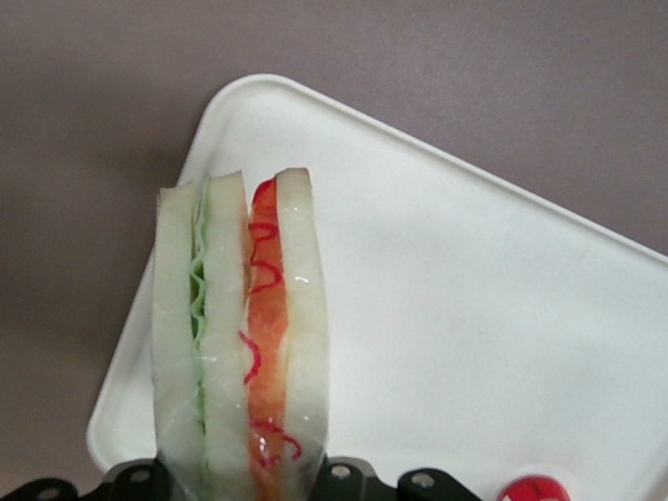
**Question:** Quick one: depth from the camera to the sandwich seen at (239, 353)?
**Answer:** I'd say 12.4 centimetres.

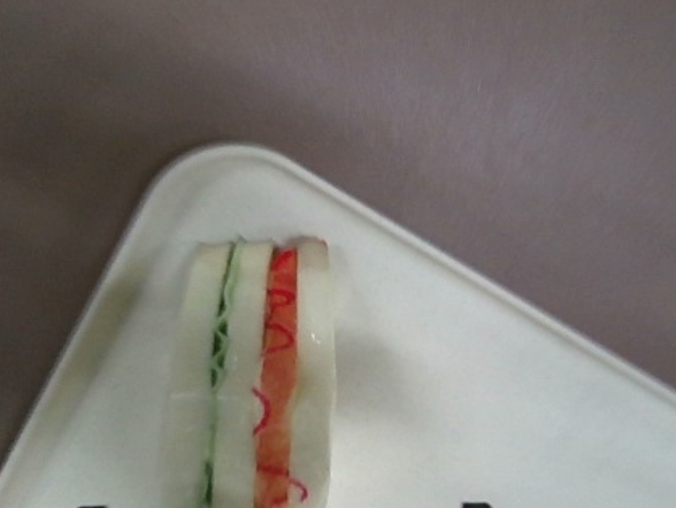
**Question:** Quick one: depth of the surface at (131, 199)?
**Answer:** I'd say 22.5 centimetres.

